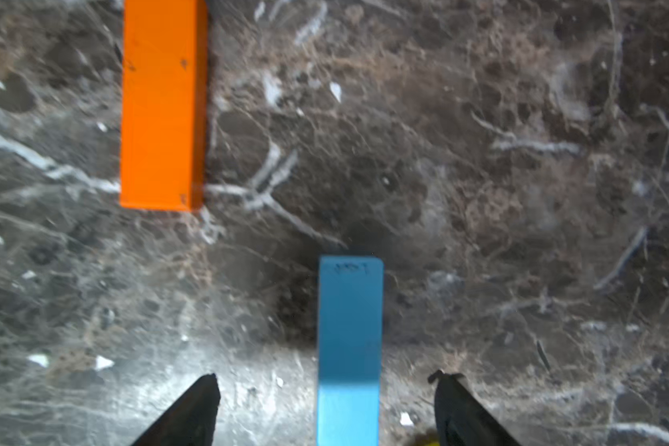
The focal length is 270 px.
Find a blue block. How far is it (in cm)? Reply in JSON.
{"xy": [349, 276], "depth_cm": 11.8}
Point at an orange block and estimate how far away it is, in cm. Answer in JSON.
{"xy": [165, 18], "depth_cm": 11.0}
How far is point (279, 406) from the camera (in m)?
0.13
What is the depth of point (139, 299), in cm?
12.6
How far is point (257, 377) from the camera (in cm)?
13.1
